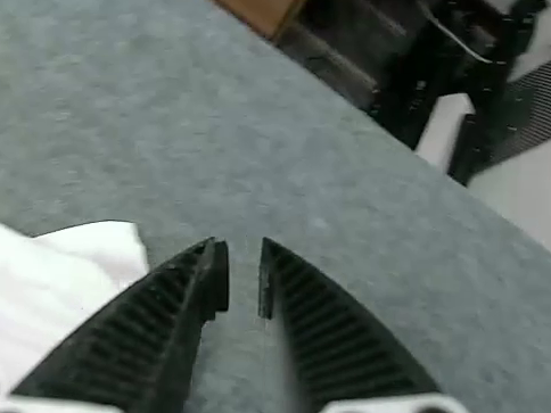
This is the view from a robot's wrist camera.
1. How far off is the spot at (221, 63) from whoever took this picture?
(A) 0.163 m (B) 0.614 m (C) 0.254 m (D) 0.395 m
D
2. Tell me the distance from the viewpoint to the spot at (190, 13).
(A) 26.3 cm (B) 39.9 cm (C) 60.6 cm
B
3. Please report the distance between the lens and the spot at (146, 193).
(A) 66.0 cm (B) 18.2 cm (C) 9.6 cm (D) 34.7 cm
D
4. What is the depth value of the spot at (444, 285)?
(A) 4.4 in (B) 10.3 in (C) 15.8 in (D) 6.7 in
C
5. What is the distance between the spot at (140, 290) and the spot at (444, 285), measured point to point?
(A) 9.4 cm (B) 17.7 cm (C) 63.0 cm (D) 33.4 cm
D
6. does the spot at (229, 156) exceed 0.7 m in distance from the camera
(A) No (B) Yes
A
